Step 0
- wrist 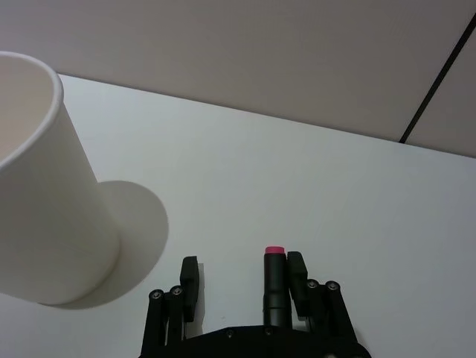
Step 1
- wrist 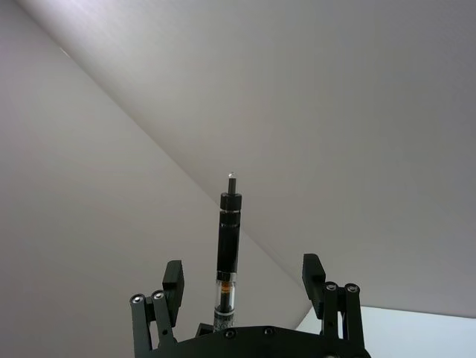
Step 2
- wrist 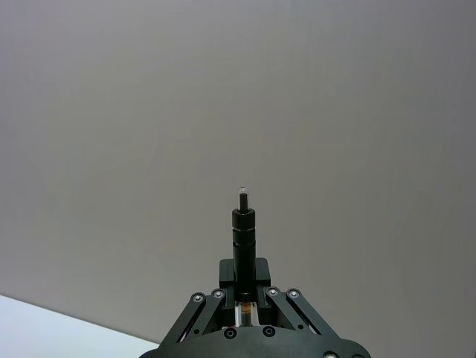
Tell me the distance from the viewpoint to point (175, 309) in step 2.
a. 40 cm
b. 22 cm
a
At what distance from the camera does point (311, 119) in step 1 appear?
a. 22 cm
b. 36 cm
b
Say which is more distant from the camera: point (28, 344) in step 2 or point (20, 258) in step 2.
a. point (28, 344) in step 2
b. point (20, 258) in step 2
b
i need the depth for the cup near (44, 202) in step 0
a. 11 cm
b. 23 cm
a
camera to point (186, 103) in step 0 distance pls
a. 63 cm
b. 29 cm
b
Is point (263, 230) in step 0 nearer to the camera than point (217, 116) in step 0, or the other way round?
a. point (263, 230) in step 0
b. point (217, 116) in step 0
a
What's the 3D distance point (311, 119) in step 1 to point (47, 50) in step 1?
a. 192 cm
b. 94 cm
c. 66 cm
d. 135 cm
b
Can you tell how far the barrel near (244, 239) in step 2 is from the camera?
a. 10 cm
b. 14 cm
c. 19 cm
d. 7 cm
b
